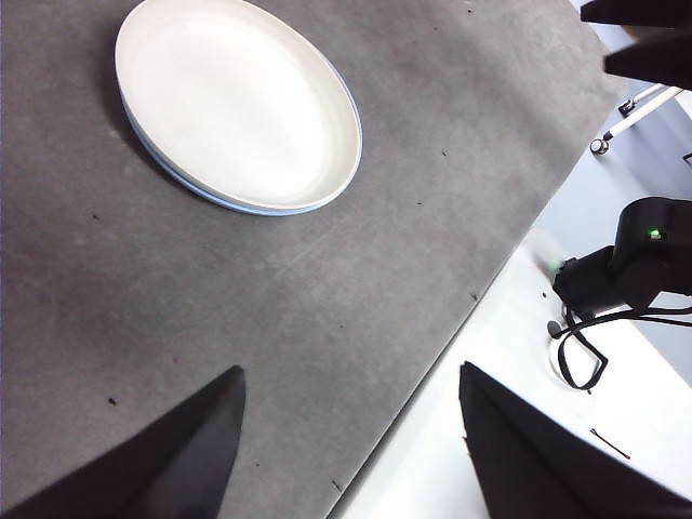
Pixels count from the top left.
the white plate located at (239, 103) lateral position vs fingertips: 9.9 centimeters to the left
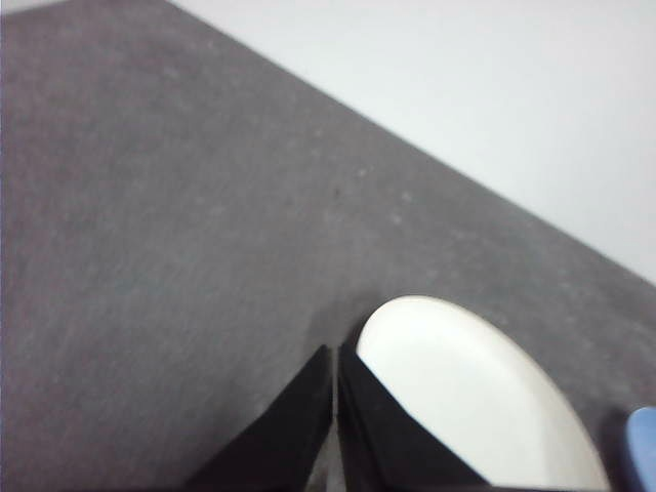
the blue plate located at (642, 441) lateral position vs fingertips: 27.1 centimeters to the right
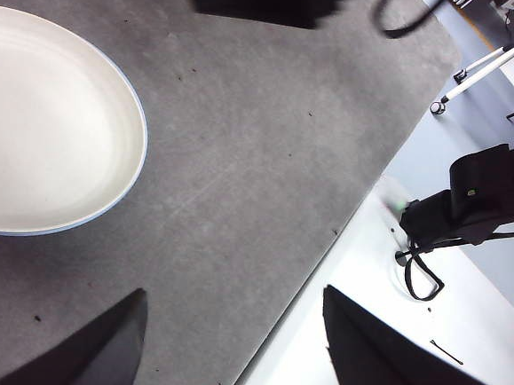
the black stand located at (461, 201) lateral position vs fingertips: 24.4 centimeters to the right
